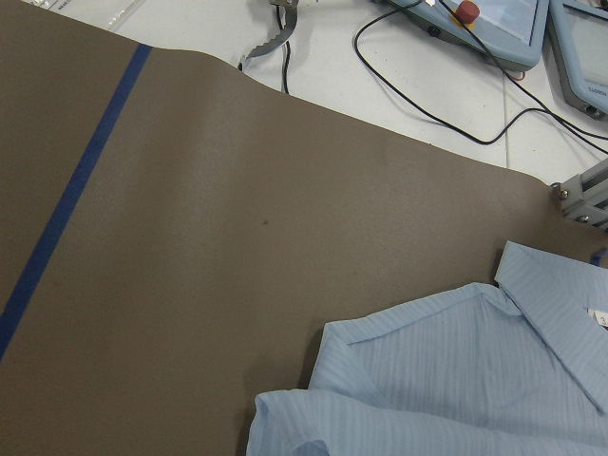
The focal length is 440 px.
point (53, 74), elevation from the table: 0 millimeters
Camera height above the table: 266 millimeters
